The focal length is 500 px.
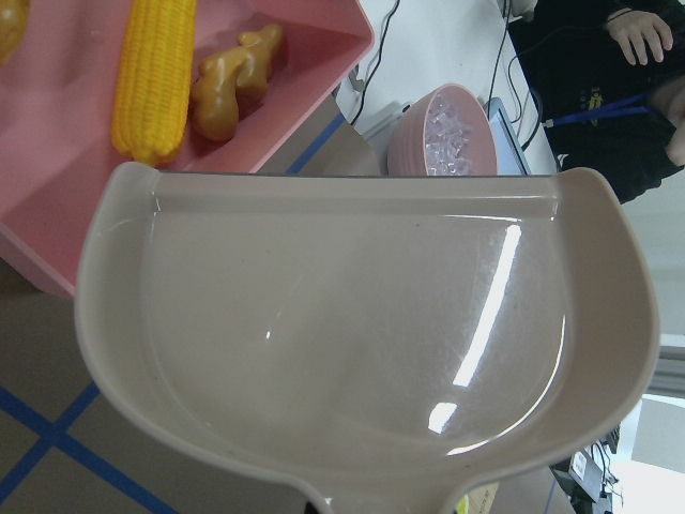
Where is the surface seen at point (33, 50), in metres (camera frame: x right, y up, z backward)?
(-0.206, 0.139, -0.329)

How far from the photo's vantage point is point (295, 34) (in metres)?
0.46

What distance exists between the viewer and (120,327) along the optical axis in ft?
0.69

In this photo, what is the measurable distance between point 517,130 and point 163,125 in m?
0.92

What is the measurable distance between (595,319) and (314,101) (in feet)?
0.83

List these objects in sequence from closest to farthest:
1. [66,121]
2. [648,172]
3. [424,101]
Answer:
[66,121], [424,101], [648,172]

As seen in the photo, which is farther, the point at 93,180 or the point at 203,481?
the point at 203,481

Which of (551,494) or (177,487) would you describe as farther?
(551,494)

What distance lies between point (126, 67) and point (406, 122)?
1.251ft

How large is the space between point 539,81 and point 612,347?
1144 mm

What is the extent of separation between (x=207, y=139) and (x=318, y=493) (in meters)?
0.32

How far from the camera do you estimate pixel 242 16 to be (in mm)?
450

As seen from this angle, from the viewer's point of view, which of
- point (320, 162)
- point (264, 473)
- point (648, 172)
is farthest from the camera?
point (648, 172)

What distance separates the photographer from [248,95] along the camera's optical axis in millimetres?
429

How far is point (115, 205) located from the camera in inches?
9.02

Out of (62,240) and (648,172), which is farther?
(648,172)

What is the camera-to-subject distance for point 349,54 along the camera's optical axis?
0.43 meters

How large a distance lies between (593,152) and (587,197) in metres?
1.02

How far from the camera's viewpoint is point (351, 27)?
0.43 metres

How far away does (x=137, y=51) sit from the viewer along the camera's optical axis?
0.34 metres

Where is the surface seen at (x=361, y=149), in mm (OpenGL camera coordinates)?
(21, 125, -563)

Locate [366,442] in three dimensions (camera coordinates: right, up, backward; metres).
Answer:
(0.010, -0.077, -0.211)

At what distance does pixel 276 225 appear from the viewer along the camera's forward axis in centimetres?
25.0
